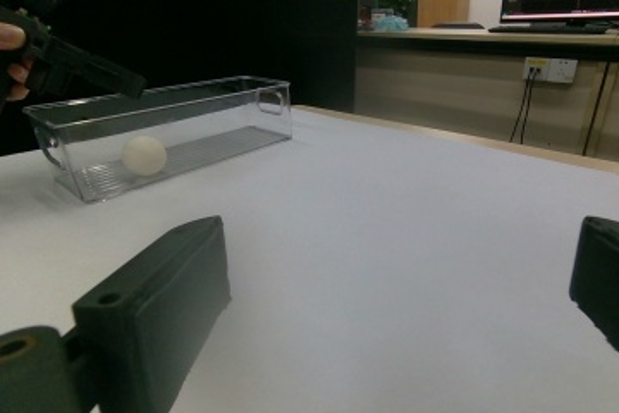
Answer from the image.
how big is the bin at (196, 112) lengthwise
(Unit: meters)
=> close to 0.254 m
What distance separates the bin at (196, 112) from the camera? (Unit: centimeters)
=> That's 38.3 cm.
